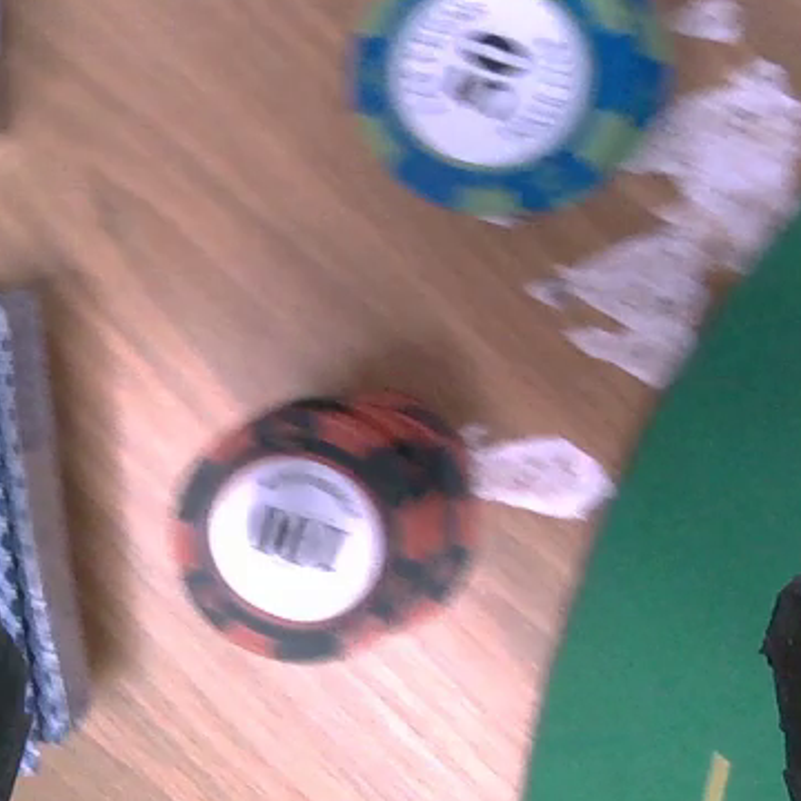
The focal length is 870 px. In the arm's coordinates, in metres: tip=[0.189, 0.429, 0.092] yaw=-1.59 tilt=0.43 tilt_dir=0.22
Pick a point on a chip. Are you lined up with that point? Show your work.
Chip: at (323, 517)
Where the gripper would land: (424, 545)
Error right in the image: about -0.015 m
Error up in the image: about 0.005 m
Image right, in the arm's axes = (cos(yaw), sin(yaw)) = (cos(-1.59), sin(-1.59)) = (-0.019, -1.000)
Image up, in the arm's axes = (-sin(yaw), cos(yaw)) = (1.000, -0.019)
Move = error right * image right + error up * image up = -0.015 * (-0.019, -1.000) + 0.005 * (1.000, -0.019) = (0.005, 0.015) m
Target = tip + move = (0.189, 0.429) + (0.005, 0.015) = (0.194, 0.444) m
Length of the move = sqrt(0.005^2 + 0.015^2) = 0.016 m
Lined up (within 0.02 m)? 0.016 < 0.02, so yes
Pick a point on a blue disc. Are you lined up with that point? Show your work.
Blue disc: at (510, 52)
Where the gripper would land: (424, 545)
Error right in the image: about 0.013 m
Error up in the image: about 0.072 m
Image right, in the arm's axes = (cos(yaw), sin(yaw)) = (cos(-1.59), sin(-1.59)) = (-0.019, -1.000)
Image up, in the arm's axes = (-sin(yaw), cos(yaw)) = (1.000, -0.019)
Move = error right * image right + error up * image up = 0.013 * (-0.019, -1.000) + 0.072 * (1.000, -0.019) = (0.072, -0.014) m
Target = tip + move = (0.189, 0.429) + (0.072, -0.014) = (0.261, 0.415) m
Length of the move = sqrt(0.072^2 + (-0.014)^2) = 0.073 m
Lined up (within 0.02 m)? 0.073 >= 0.02, so no
